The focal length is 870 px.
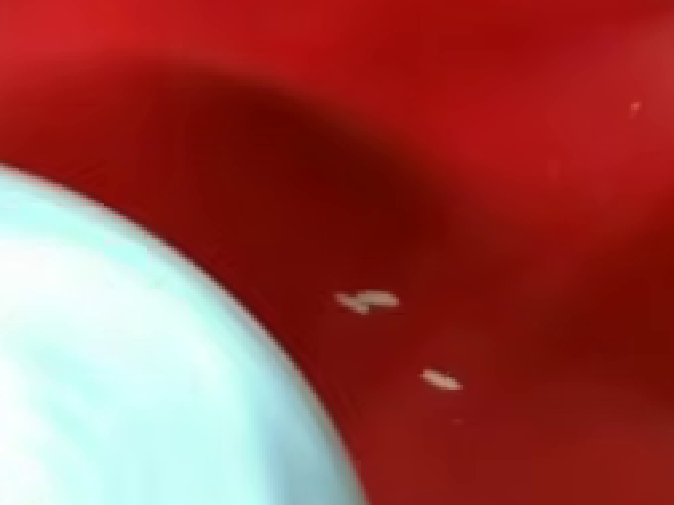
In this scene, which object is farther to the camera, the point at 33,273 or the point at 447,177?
the point at 447,177

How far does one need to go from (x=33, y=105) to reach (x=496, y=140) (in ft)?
0.233

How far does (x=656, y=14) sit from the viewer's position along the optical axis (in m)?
0.141

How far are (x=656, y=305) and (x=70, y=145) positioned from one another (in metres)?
0.098

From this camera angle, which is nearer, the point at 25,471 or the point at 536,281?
the point at 25,471

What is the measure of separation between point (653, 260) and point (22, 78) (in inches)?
4.08

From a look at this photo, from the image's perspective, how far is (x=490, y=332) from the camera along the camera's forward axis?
0.144m

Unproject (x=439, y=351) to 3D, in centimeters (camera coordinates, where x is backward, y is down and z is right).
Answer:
(-14.3, 1.6, 1.7)

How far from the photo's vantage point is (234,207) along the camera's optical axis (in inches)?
5.36

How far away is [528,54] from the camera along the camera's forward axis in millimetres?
139

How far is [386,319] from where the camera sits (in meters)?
0.142

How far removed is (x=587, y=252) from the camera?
14.4 cm

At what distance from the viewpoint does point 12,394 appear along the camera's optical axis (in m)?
0.119

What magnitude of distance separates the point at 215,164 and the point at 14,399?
46 mm

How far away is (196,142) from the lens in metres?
0.134

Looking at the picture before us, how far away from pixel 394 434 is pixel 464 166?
45 mm

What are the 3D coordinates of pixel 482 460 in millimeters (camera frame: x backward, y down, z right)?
(-147, 36, 25)

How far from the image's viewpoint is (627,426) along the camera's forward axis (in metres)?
0.149

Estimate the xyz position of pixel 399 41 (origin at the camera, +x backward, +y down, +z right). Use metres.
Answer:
(-0.137, -0.032, 0.009)

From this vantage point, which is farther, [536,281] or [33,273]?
[536,281]
